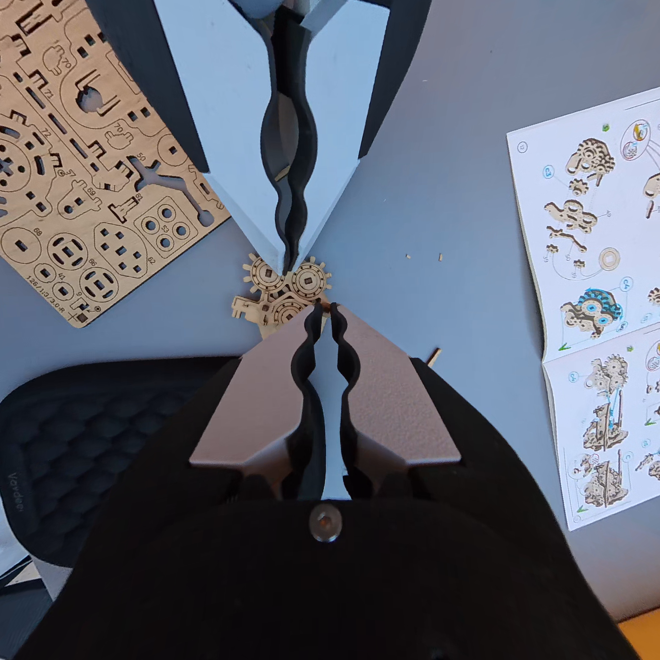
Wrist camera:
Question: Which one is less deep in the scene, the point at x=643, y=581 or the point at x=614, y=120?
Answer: point at x=614, y=120

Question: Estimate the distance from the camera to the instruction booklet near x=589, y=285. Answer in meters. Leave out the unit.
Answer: 0.185

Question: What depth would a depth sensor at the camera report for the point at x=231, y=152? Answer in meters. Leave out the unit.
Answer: 0.091

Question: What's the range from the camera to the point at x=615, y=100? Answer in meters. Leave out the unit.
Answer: 0.170

